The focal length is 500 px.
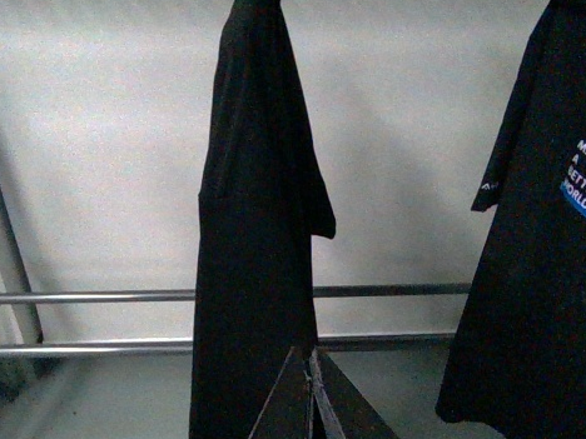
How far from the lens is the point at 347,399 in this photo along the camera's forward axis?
7.9 cm

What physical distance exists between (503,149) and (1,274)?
1287mm

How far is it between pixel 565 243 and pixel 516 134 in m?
0.161

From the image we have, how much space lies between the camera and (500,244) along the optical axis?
30.15 inches

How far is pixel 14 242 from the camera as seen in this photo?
4.421 feet

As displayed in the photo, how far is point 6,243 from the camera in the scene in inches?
52.36

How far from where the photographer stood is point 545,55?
661 mm

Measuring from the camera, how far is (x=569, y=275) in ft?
2.271

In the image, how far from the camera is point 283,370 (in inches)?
3.43

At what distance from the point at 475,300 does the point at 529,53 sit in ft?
1.237

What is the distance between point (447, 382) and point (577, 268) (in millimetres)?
340

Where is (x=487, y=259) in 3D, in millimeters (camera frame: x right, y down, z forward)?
(297, 62, 786)

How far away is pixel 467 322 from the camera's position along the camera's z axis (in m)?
0.849

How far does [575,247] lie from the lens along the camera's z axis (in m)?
0.679

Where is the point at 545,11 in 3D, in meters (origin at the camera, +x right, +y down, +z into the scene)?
(0.310, -0.256, 0.654)

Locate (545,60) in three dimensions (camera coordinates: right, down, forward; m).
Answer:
(0.316, -0.199, 0.662)
